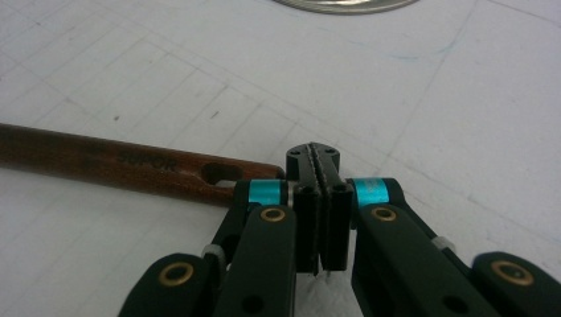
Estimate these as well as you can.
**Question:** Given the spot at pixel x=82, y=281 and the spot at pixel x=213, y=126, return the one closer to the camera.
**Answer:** The spot at pixel x=82, y=281

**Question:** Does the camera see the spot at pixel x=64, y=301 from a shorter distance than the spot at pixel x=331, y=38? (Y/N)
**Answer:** Y

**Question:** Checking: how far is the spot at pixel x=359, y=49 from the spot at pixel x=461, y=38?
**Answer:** Approx. 2.1in

